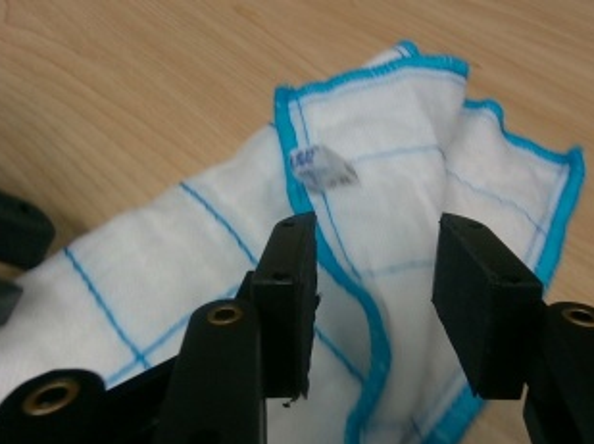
What would you say the width of the small label at (320, 168) is? Answer: From the image, the width of the small label at (320, 168) is estimated at 0.019 meters.
camera to the small label at (320, 168) distance pls Answer: Measured from the camera, the small label at (320, 168) is 0.146 meters away.
